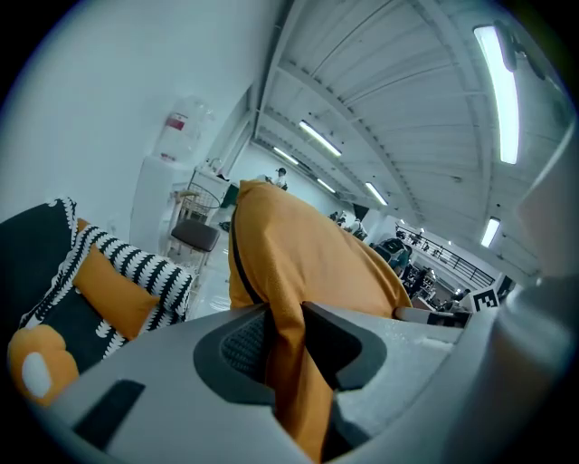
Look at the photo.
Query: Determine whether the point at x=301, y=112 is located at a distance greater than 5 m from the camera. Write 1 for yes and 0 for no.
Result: 0
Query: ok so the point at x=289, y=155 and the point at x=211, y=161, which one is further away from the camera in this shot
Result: The point at x=289, y=155 sits farther back.
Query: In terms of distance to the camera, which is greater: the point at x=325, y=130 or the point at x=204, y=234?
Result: The point at x=325, y=130 is further.
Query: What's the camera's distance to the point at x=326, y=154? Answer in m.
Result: That's 3.81 m.
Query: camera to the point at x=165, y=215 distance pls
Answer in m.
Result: I'd say 0.82 m.
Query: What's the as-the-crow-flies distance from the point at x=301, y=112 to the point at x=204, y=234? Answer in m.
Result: Somewhere around 3.37 m.
